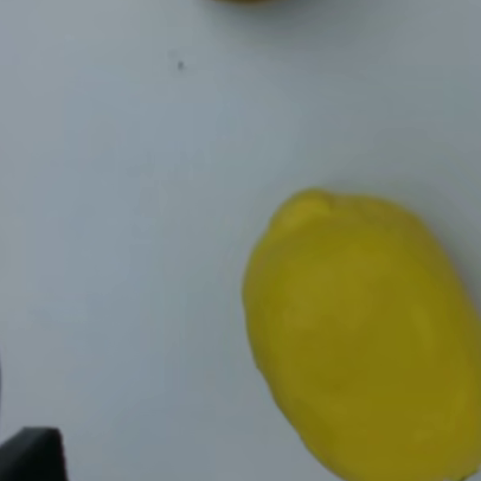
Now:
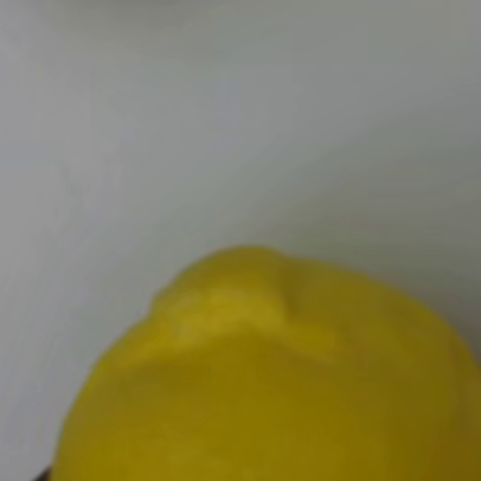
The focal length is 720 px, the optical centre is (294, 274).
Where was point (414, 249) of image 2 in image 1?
[428, 144]
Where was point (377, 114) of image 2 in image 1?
[400, 59]
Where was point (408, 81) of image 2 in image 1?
[417, 38]
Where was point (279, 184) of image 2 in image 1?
[343, 108]
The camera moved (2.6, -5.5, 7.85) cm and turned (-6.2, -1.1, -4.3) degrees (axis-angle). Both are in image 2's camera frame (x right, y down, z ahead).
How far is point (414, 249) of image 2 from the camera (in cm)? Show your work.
In image 1: (428, 144)
Lens distortion: small
With the camera's turn undone = (428, 144) rotated by (6.2, 1.1, 4.3) degrees = (459, 72)
Disparity in y = 72 - 249 = -177 px
Pixels from centre = 72 - 274 = -202 px
Depth = (focal length * move down - pixels from centre * move ahead) / disparity = (720 * (-5.5) - (-202) * 7.85) / (-177) = (-3960 - (-1585.7)) / (-177) = -2374.3 / (-177) = 13.4 cm
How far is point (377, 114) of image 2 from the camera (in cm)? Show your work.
In image 1: (400, 59)
Lens distortion: small
With the camera's turn undone = (400, 59) rotated by (6.2, 1.1, 4.3) degrees = (438, -20)
Disparity in y = -20 - 114 = -134 px
Pixels from centre = -20 - 274 = -294 px
Depth = (focal length * move down - pixels from centre * move ahead) / disparity = (720 * (-5.5) - (-294) * 7.85) / (-134) = (-3960 - (-2307.9)) / (-134) = -1652.1 / (-134) = 12.3 cm
